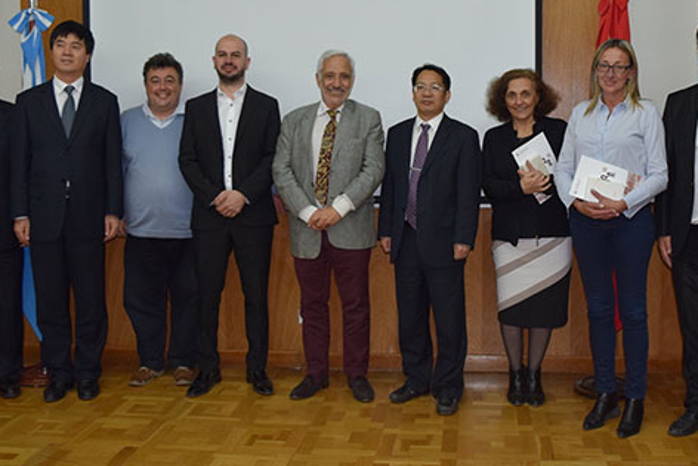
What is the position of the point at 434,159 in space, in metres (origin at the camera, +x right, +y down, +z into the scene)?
(0.40, -0.35, 3.36)

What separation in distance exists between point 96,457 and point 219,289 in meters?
1.05

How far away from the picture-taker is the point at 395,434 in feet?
10.2

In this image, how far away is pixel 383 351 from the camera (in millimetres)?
4224

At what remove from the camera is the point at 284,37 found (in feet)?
13.8

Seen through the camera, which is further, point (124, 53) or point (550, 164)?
point (124, 53)

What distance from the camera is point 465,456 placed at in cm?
285

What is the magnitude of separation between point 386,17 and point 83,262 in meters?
2.10

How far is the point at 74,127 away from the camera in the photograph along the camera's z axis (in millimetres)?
3620

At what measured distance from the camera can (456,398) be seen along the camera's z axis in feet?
11.1

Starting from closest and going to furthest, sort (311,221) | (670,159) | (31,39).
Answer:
(670,159)
(311,221)
(31,39)

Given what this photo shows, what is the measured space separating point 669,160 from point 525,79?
0.75 metres

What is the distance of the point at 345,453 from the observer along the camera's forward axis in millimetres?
2921

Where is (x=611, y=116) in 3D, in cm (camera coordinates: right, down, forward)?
(113, -50, 301)

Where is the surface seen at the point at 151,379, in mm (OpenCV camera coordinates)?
(-1049, 781, 3983)

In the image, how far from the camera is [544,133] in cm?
333

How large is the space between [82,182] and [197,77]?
103 centimetres

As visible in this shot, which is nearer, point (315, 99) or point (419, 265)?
point (419, 265)

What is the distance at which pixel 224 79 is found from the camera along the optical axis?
3664 millimetres

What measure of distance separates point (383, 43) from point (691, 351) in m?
2.32

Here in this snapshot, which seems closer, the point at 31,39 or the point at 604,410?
the point at 604,410

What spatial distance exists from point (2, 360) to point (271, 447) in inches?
65.0

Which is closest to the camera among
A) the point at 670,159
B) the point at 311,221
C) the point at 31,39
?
the point at 670,159
